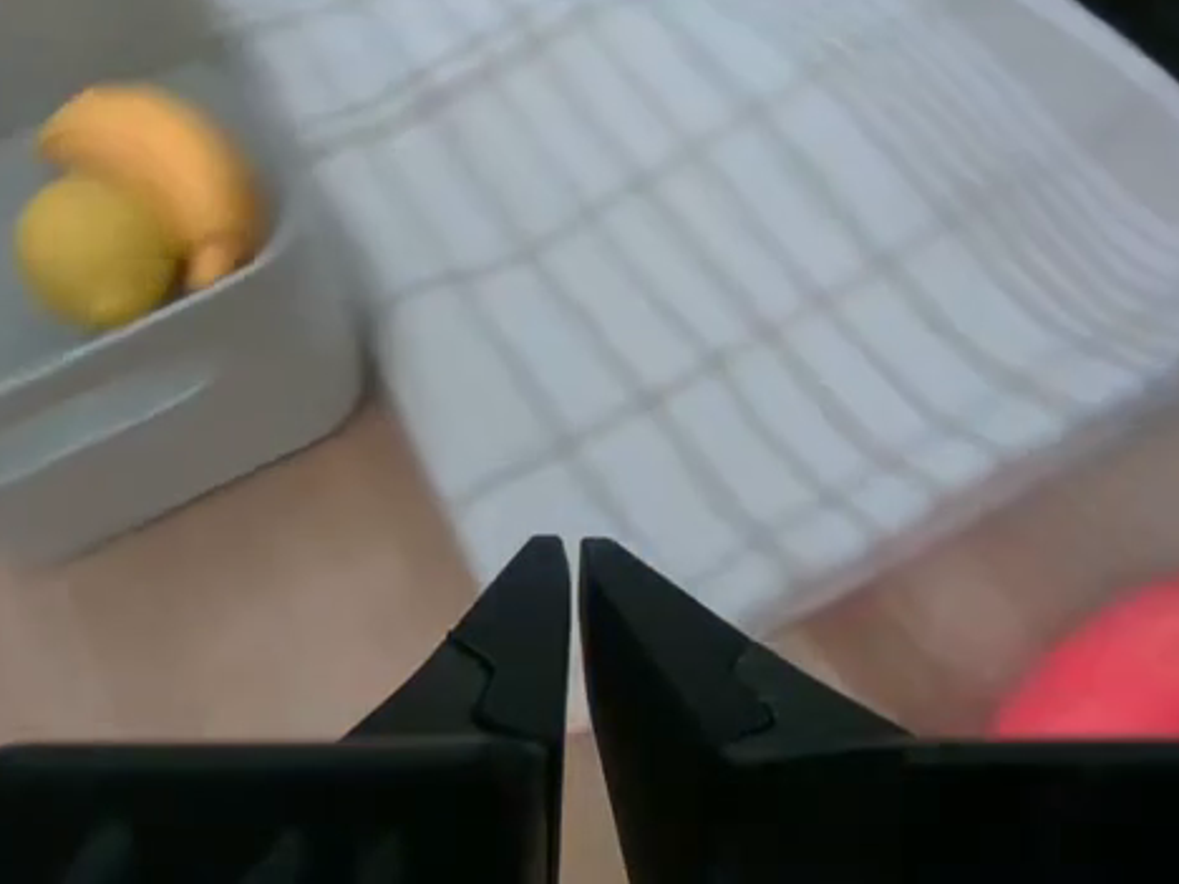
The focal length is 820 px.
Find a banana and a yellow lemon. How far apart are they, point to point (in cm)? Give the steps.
Banana: pixel (129, 132), depth ≈ 24.5 cm
Yellow lemon: pixel (96, 245), depth ≈ 23.0 cm
Difference in the image plane ≈ 3.8 cm
Depth difference = 24.5 - 23.0 = 1.5 cm
Distance = √(difference in the image plane² + depth difference²) = √(3.8² + 1.5²) = 4.1 cm
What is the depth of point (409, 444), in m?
0.221
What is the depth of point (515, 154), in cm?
25.2
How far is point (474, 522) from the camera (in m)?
0.203
